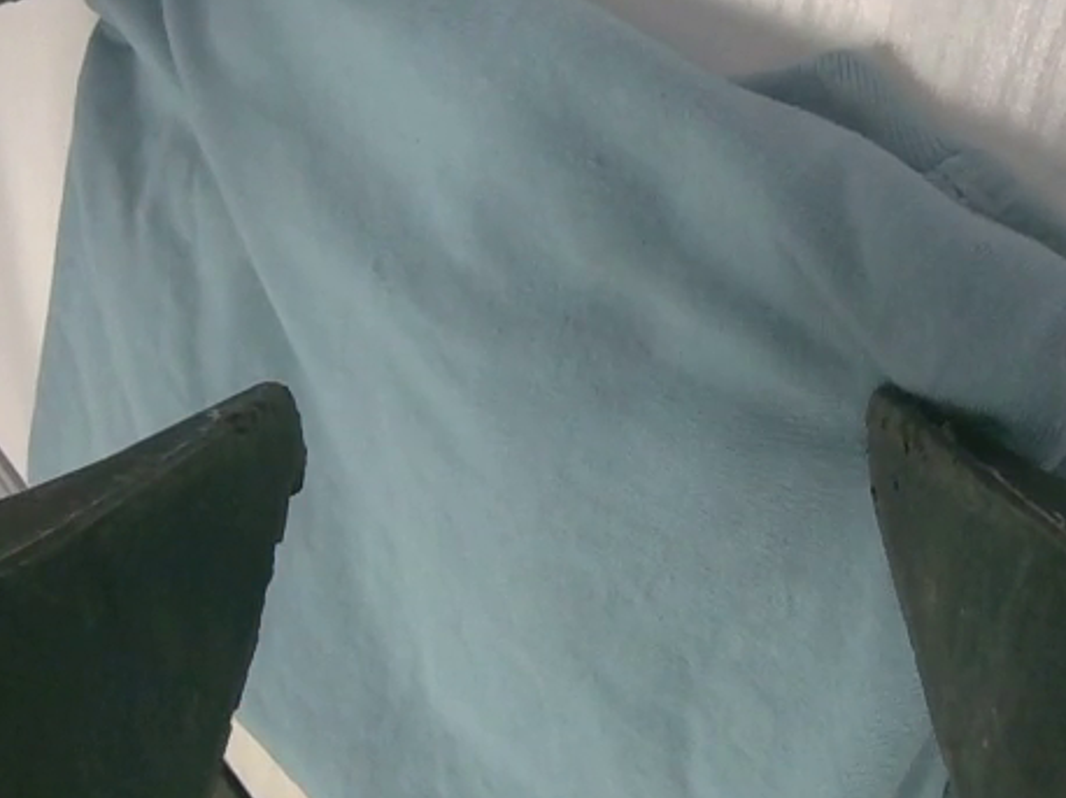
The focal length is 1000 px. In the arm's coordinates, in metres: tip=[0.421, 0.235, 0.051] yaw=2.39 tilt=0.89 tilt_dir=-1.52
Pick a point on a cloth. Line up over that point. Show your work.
Cloth: pixel (587, 440)
Going straight down, the gripper lands at: (682, 372)
Error right in the image: about -0.020 m
Error up in the image: about -0.017 m
Image right, in the arm's axes = (cos(yaw), sin(yaw)) = (cos(2.39), sin(2.39)) = (-0.731, 0.683)
Image up, in the arm's axes = (-sin(yaw), cos(yaw)) = (-0.683, -0.731)
Move = error right * image right + error up * image up = -0.020 * (-0.731, 0.683) + (-0.017) * (-0.683, -0.731) = (0.026, -0.001) m
Target = tip + move = (0.421, 0.235) + (0.026, -0.001) = (0.447, 0.234) m
Distance to move = sqrt(0.026^2 + (-0.001)^2) = 0.026 m
Lined up to begin with (within 0.02 m)? 0.026 >= 0.02, so no
